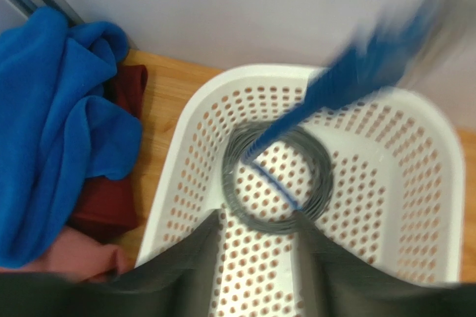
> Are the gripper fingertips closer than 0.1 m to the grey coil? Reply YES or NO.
NO
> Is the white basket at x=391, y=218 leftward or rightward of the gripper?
right
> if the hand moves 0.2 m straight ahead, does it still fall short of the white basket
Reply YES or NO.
NO
